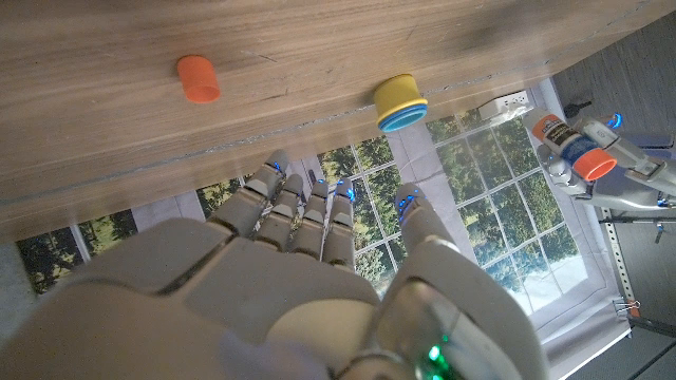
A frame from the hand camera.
What's the yellow-and-blue toy cup's width in millimeters? Reply in plain English.
Answer:
Maybe 67 millimeters.
Estimate how far from the lens the glue stick is. (in millimeters) Reply in plain English.
Answer:
254 millimeters from the camera.
Measure how far the glue stick at column 570, row 143 and the orange cap at column 196, row 79 are from each other. (in millimeters) Reply in plain English.
Answer:
Roughly 368 millimeters in a straight line.
Say which is more distant from the camera: the yellow-and-blue toy cup or the orange cap. Reply in plain English.
Answer:
My answer is the yellow-and-blue toy cup.
